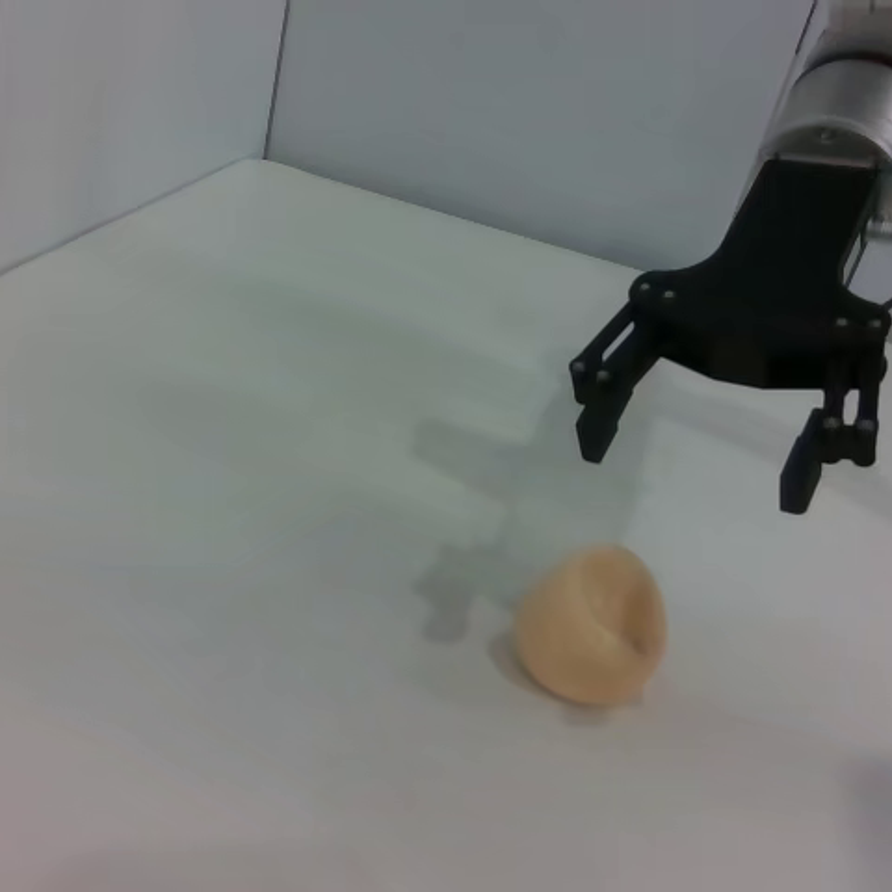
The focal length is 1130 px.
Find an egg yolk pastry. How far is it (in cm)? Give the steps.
Location: (590, 627)
Opposite edges: (540, 684), (651, 574)
Size in the image = √((651 - 540)² + (684 - 574)²) = 156 px
Real size ≈ 6.1 cm
Depth = focal length · real size / size in the image = 1130 · 6.1 / 156 = 44.2 cm
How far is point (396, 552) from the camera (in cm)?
50.9
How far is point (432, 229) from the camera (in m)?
0.902
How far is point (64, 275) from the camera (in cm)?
68.8
